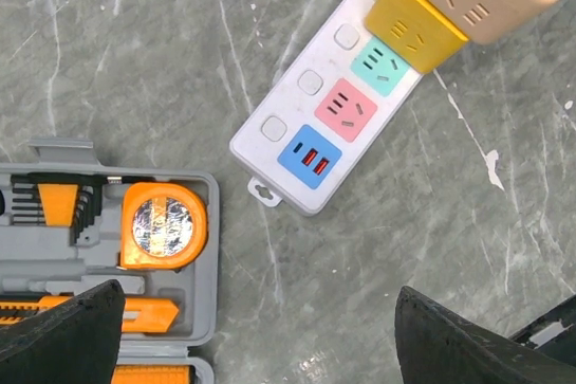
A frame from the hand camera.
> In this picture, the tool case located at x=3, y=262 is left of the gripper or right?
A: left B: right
A
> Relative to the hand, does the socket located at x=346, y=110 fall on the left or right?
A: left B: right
B
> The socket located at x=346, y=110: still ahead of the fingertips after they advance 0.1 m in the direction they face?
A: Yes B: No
A
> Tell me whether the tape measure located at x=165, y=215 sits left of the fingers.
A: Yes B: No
A
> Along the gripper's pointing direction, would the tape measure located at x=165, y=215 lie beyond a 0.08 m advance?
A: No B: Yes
B
